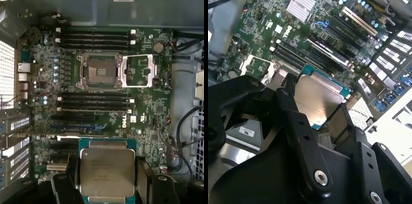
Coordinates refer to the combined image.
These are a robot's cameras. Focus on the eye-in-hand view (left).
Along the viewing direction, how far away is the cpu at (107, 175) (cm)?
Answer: About 15.4 cm
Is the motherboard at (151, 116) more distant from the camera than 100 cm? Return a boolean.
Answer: False
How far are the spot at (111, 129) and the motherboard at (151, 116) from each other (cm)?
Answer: About 8.8 cm
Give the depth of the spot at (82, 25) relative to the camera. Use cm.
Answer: About 39.5 cm
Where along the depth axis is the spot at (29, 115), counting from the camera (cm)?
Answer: About 39.1 cm
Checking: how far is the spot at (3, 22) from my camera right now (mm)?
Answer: About 267 mm
